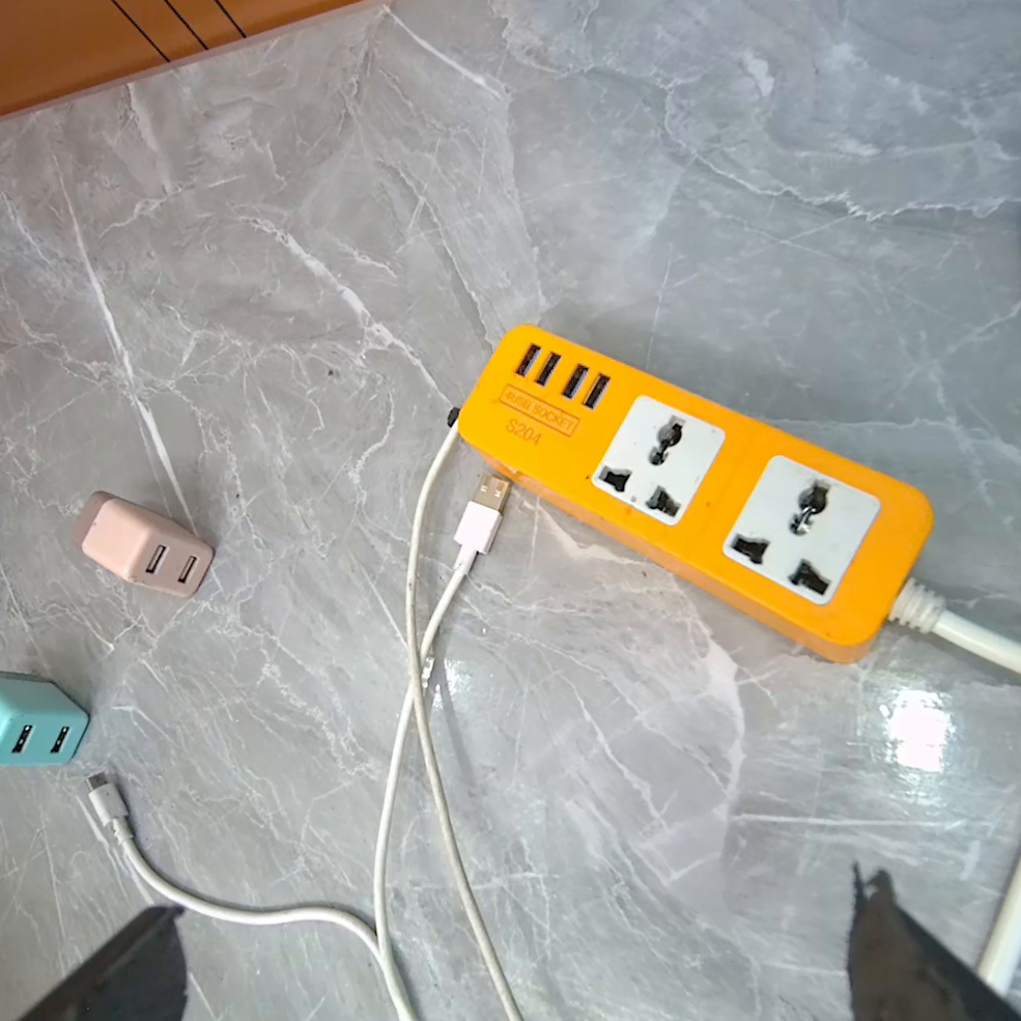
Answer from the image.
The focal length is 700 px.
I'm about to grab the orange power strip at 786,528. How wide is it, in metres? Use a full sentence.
The true width of the orange power strip at 786,528 is 0.052 metres.
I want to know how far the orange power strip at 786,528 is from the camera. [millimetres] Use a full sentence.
Relative to the camera, the orange power strip at 786,528 sits at a depth of 211 millimetres.
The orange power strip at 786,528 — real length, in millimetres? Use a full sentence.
Judging from the image, the orange power strip at 786,528 is about 158 millimetres long.
